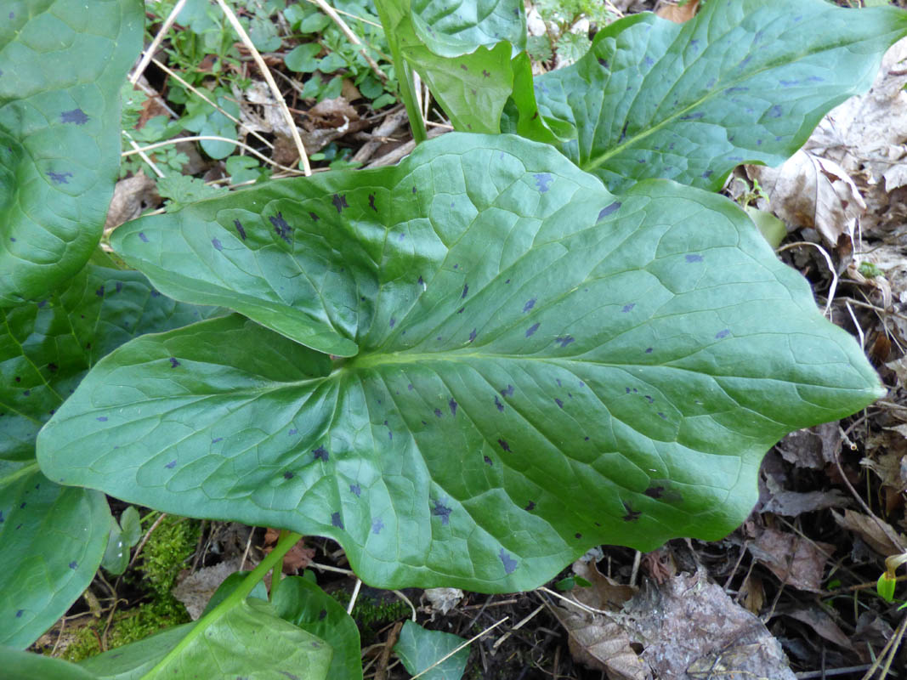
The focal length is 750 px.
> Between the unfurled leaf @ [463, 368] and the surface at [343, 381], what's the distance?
3.0 cm.
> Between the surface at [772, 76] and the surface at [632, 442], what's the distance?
10.2 cm.
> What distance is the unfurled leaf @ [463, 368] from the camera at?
15.4 cm.
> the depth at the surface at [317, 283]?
16.6 cm.
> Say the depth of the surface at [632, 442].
14.0 cm.
